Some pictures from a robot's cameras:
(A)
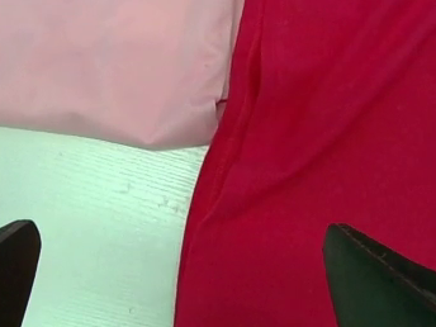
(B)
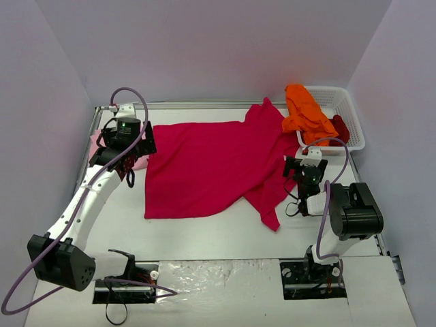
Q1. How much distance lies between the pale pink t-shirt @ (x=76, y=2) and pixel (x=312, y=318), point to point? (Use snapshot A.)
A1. around 29.1 cm

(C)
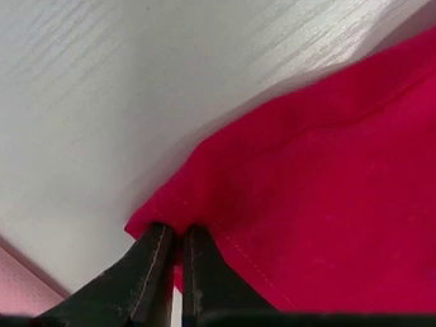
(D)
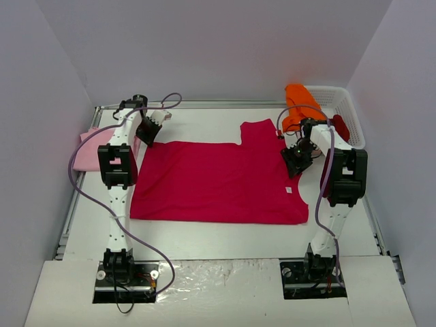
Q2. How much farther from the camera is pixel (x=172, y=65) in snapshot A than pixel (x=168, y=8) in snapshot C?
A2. 24.2 cm

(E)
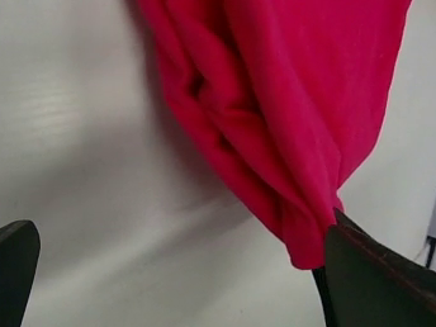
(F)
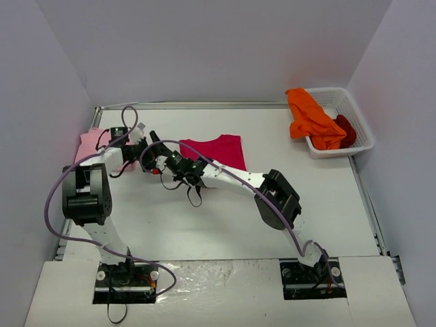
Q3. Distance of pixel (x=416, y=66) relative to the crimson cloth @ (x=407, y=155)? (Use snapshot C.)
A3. around 2.4 cm

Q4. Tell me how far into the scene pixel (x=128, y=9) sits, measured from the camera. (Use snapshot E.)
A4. around 20.9 cm

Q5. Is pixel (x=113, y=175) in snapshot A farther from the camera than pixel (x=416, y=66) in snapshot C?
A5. yes

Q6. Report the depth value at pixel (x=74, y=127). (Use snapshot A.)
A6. around 36.5 cm

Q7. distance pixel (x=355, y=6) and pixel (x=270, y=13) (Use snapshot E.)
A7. around 15.4 cm

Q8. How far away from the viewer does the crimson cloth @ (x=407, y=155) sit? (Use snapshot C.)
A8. around 13.2 cm

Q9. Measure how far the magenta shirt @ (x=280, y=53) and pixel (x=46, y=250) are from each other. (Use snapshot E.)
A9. around 12.7 cm

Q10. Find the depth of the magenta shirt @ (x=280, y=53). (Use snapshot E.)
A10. around 19.8 cm

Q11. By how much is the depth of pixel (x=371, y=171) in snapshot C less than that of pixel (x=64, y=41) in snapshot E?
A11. 5.3 cm

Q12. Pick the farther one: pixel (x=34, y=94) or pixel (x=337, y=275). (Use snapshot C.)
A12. pixel (x=337, y=275)

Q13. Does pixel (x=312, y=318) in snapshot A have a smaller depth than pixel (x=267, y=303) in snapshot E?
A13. yes

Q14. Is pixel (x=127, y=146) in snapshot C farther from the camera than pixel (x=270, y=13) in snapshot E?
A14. no

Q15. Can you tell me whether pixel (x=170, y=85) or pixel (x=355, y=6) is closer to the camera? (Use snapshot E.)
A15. pixel (x=170, y=85)

